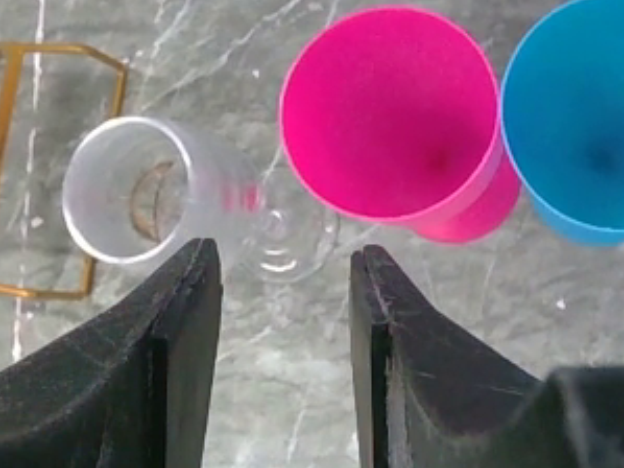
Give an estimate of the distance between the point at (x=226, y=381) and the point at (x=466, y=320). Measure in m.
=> 0.146 meters
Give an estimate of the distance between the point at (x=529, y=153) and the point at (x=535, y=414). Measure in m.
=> 0.318 meters
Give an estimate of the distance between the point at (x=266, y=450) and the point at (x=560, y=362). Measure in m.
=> 0.173 meters
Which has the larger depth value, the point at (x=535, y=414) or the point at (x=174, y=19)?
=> the point at (x=174, y=19)
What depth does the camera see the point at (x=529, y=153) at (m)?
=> 0.343 meters
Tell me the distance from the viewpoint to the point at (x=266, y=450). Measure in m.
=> 0.484 meters
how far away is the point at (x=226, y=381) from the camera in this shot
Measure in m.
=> 0.494 meters
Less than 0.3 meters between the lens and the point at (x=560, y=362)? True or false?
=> false
